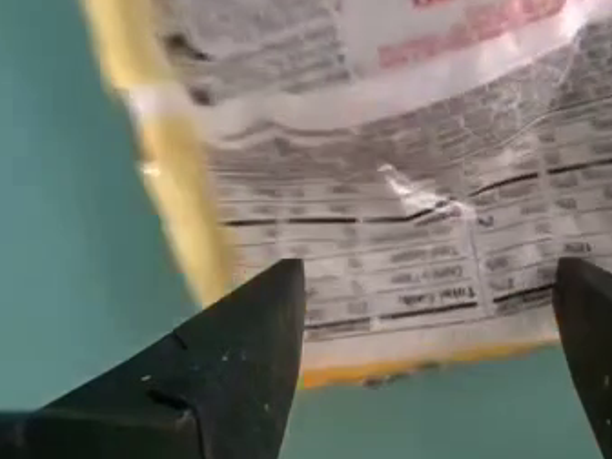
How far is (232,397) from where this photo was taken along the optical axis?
0.227 ft

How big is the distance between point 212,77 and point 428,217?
5.2 centimetres

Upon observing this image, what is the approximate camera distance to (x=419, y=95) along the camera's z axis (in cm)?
11.2

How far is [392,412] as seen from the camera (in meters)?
0.15

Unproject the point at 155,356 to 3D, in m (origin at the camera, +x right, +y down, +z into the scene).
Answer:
(-0.017, 0.015, 0.073)

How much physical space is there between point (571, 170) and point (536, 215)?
0.01 m

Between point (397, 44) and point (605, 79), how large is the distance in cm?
4.0

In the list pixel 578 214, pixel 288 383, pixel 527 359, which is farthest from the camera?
pixel 527 359

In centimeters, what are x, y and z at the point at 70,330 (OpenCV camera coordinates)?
(-5.9, 2.5, 16.3)

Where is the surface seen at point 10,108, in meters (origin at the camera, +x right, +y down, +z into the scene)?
(-0.070, -0.029, 0.151)

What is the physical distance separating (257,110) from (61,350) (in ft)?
0.29

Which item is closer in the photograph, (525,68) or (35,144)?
(525,68)

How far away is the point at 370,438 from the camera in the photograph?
0.16 meters

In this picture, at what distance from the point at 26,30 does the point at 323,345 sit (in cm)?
10.0

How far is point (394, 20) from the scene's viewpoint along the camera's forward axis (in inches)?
4.27

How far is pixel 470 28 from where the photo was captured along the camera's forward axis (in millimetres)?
107

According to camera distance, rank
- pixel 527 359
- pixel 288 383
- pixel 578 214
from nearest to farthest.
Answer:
pixel 288 383 → pixel 578 214 → pixel 527 359

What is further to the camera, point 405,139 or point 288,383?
point 405,139

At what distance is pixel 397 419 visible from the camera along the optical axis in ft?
0.51

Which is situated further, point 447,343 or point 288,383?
point 447,343

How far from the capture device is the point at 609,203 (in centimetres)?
11.2

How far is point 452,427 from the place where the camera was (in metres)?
0.15

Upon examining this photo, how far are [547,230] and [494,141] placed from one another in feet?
0.07
